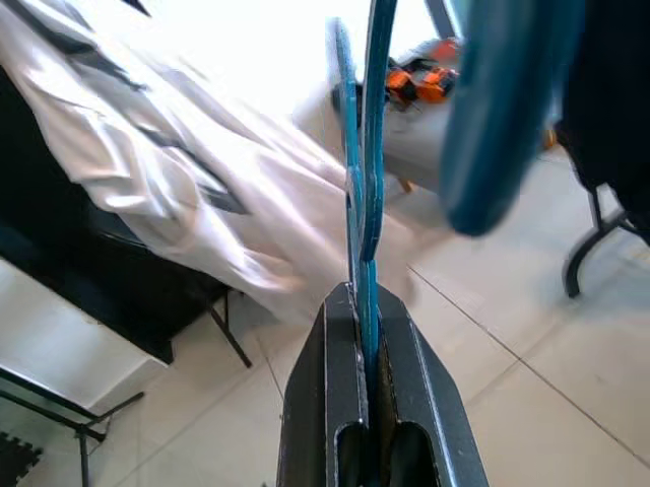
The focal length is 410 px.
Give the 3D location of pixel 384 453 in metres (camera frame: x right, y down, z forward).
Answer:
(0.010, 0.035, 0.065)

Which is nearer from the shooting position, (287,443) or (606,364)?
(287,443)

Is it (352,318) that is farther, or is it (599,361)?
(599,361)

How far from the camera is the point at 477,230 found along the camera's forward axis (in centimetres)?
8.4

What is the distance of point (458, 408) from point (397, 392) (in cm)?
1.1

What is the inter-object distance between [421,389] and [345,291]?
0.085ft

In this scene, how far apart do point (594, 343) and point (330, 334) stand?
0.997 metres

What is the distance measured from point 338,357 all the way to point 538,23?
6.6cm

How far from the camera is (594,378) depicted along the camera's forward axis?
830 millimetres

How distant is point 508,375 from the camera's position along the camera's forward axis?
2.973ft

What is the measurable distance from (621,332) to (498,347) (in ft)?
0.804

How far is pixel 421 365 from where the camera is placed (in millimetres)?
73

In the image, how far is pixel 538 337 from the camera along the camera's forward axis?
926 millimetres

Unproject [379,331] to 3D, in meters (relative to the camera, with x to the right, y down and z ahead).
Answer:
(0.010, 0.018, 0.078)

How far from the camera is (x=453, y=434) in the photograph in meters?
0.063

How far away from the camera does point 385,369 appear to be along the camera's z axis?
0.233 feet

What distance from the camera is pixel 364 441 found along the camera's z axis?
0.208 ft

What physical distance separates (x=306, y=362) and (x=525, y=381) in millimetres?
964

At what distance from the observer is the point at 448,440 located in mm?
62

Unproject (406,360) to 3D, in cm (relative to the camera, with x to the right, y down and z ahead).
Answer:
(1.4, 2.2, 7.2)

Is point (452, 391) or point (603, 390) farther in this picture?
point (603, 390)
